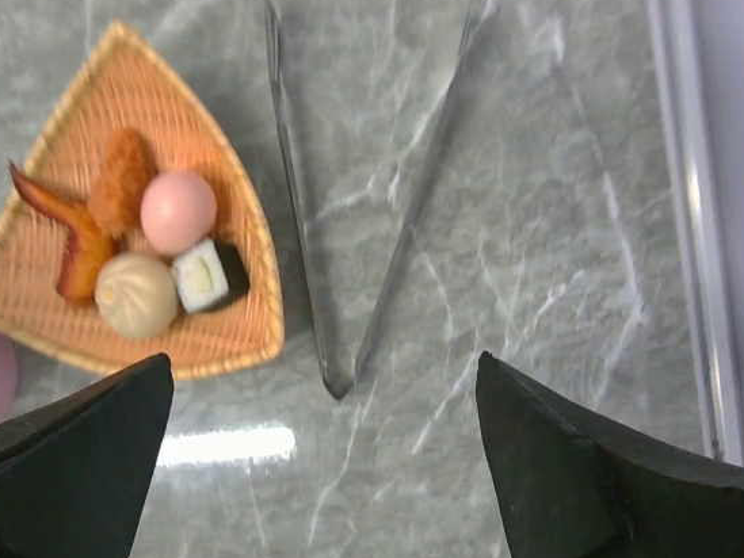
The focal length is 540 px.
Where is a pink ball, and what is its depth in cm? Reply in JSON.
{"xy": [180, 206], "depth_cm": 33.5}
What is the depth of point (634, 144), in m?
0.35
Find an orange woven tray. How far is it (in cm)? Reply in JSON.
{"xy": [126, 87], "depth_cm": 34.3}
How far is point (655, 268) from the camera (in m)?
0.35
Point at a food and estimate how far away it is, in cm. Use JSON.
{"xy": [134, 294], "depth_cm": 34.4}
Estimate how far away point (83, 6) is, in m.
0.39
